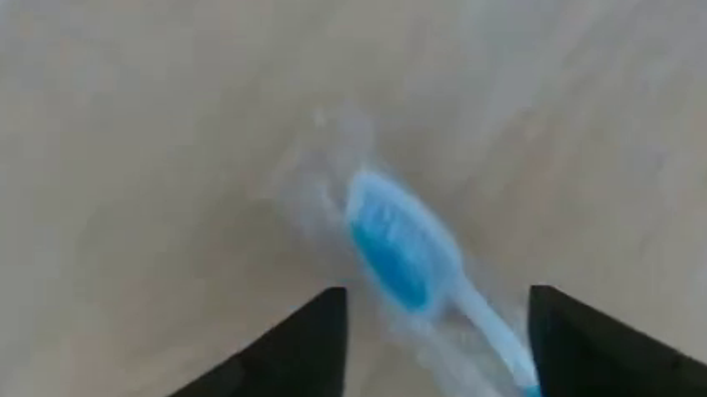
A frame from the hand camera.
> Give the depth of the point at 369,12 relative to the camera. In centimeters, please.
11.9
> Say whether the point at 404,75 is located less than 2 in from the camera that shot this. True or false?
False
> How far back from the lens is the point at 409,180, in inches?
4.9
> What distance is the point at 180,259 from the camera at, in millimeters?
120
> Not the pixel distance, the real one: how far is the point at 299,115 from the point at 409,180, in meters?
0.029
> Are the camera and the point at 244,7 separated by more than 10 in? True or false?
False
